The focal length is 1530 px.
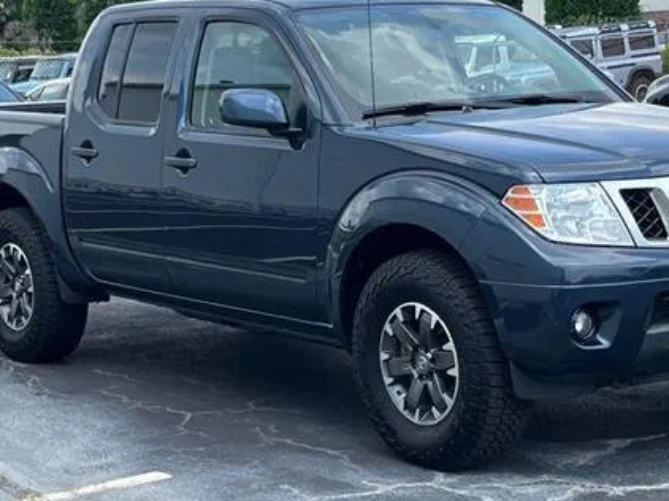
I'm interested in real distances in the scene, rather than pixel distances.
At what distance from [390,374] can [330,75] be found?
4.41 ft

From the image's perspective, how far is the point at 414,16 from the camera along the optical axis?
6.98m

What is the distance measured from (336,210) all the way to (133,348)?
10.0ft

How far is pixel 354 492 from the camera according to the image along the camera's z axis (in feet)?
19.0

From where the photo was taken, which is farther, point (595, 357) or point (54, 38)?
point (54, 38)

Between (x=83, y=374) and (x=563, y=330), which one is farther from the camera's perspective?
(x=83, y=374)

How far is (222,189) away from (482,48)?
4.46 feet

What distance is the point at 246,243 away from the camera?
22.0ft

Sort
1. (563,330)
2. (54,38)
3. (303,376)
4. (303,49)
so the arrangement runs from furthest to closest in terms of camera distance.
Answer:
(54,38)
(303,376)
(303,49)
(563,330)

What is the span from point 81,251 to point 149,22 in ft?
4.02

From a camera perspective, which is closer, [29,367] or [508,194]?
[508,194]

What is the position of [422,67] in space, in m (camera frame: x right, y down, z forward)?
(0.38, -0.80, 6.69)

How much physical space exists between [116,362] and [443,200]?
3.38 m

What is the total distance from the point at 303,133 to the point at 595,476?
73.1 inches

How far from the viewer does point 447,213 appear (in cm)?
568

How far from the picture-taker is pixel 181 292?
7237 millimetres

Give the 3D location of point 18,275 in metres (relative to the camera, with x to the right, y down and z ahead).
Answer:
(-1.72, 0.13, 8.45)

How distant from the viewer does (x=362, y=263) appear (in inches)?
246

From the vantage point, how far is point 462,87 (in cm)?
665

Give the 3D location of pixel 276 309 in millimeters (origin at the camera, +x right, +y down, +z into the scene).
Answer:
(-249, 256, 6638)

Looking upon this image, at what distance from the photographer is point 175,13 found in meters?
7.38

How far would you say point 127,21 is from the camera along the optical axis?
7.79 meters

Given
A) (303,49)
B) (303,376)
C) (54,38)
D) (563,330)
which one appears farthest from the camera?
(54,38)
